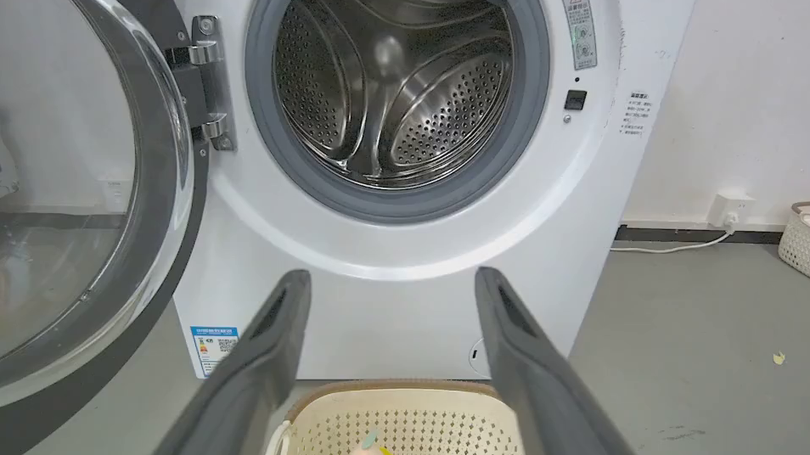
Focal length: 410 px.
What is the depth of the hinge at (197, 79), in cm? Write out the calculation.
Physical size ≈ 11.9 cm
Endpoints: (191, 23), (205, 140)
Size in the image = √((205 - 191)² + (140 - 23)²) = 118 px
Distance = focal length · physical size / size in the image = 410 · 11.9 / 118 = 41.3 cm
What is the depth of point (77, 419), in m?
0.628
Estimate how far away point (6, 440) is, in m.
0.315
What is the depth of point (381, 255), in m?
0.572
